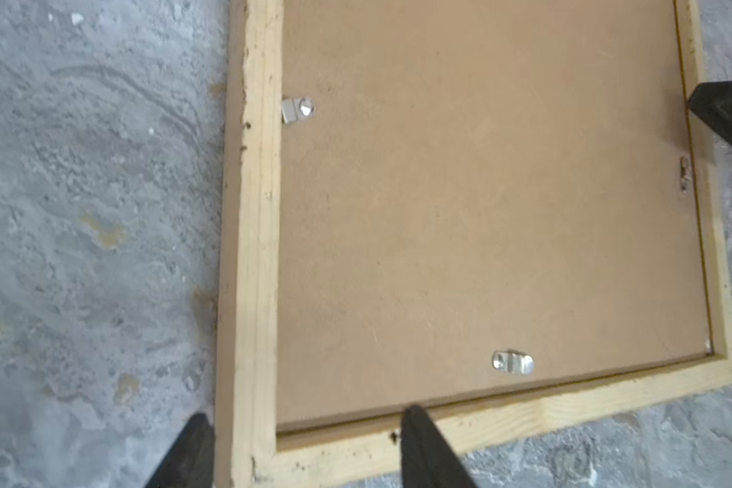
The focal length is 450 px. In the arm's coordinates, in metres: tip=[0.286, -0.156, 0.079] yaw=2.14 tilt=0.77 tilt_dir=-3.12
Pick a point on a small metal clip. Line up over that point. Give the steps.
Small metal clip: at (512, 361)
Spot straight below the gripper: (224, 380)
Error right in the image: about 0.139 m
Error up in the image: about -0.008 m (measured in the arm's xy plane; from this camera angle, the point appears above the landing spot)
Image right, in the arm's axes = (cos(yaw), sin(yaw)) = (cos(2.14), sin(2.14)) = (-0.539, 0.842)
Image up, in the arm's axes = (-sin(yaw), cos(yaw)) = (-0.842, -0.539)
Move = error right * image right + error up * image up = 0.139 * (-0.539, 0.842) + (-0.008) * (-0.842, -0.539) = (-0.068, 0.121) m
New position = tip + move = (0.286, -0.156) + (-0.068, 0.121) = (0.218, -0.035) m
Length of the move = sqrt((-0.068)^2 + 0.121^2) = 0.139 m
Lined up before the move (within 0.02 m)? 0.139 >= 0.02, so no
